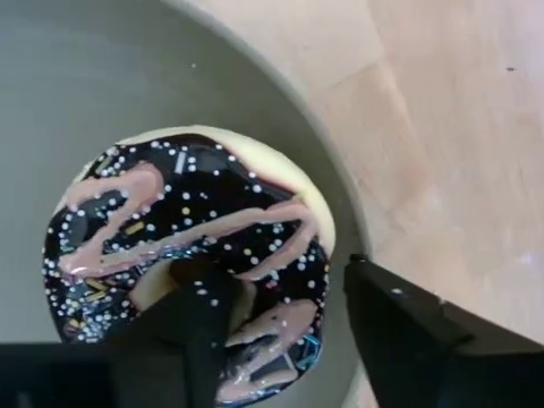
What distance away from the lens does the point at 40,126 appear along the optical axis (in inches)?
4.06

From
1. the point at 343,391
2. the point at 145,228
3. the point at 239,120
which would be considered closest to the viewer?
the point at 145,228

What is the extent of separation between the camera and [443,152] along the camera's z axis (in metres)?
0.136

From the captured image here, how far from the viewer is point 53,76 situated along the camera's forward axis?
10.1cm

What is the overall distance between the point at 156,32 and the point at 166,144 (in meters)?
0.037

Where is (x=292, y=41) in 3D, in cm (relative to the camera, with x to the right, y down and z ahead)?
(0.6, -5.0, 11.3)

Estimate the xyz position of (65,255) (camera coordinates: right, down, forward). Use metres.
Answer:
(-0.053, 0.013, 0.090)

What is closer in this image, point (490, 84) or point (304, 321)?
point (304, 321)

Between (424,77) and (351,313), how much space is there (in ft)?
0.272

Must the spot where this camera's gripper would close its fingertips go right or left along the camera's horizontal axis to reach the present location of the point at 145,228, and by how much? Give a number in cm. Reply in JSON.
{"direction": "left", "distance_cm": 3.6}

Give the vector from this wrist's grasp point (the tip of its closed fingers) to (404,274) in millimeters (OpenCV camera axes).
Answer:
(47, 8, 36)

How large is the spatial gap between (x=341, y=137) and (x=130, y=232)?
75mm

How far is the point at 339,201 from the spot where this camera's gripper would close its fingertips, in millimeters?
35

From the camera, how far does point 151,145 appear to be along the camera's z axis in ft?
0.303

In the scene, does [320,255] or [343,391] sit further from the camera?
[343,391]

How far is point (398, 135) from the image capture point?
13.0 centimetres

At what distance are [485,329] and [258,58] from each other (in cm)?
9.1

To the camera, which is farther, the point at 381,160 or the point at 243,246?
the point at 381,160

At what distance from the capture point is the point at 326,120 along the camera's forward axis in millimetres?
122

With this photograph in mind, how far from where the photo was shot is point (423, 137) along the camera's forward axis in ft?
0.433

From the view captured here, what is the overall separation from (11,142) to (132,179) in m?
0.045

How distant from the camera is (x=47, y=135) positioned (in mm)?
104

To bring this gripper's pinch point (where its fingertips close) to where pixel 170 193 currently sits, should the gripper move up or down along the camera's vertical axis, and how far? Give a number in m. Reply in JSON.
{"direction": "up", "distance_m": 0.022}

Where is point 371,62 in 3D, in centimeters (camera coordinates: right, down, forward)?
(3.2, -4.6, 12.1)

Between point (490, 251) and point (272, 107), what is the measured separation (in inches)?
4.24

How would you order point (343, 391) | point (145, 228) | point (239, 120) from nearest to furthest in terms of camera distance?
point (145, 228) < point (239, 120) < point (343, 391)

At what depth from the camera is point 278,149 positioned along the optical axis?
0.120 m
